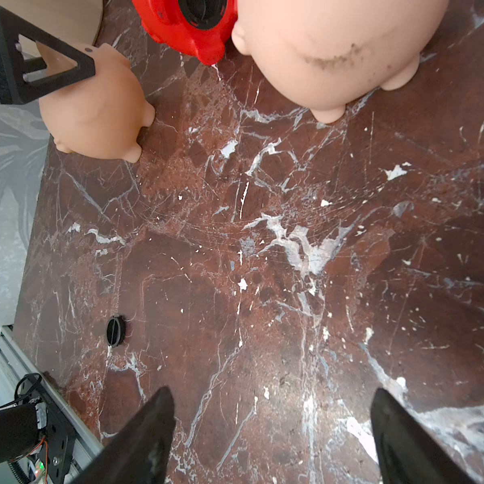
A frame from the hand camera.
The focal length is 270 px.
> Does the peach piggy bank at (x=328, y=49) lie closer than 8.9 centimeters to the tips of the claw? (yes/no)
No
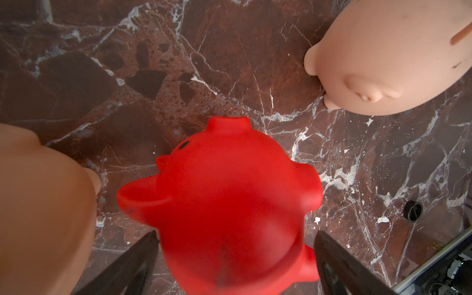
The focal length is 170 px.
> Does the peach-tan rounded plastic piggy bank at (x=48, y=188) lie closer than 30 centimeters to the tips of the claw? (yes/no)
Yes
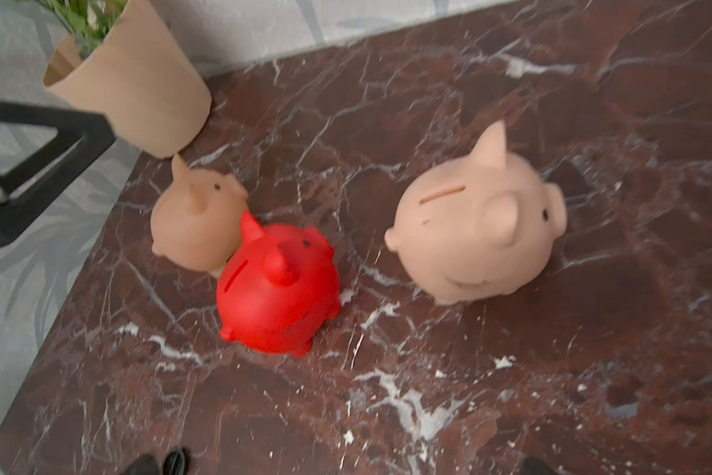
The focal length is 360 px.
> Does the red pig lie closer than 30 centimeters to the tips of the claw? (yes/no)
Yes
